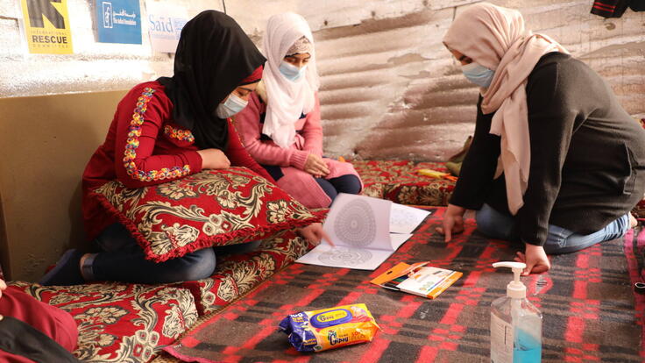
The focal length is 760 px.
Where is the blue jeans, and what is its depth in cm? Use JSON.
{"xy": [147, 271], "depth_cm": 199.8}
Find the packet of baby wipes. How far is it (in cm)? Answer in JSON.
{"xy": [329, 328], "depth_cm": 173.3}
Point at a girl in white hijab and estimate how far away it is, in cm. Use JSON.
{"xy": [292, 117], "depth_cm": 276.1}
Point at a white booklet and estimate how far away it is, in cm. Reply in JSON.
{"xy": [363, 231], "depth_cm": 233.0}
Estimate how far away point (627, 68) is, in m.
3.084
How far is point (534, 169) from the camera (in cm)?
206.9
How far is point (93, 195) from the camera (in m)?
2.108
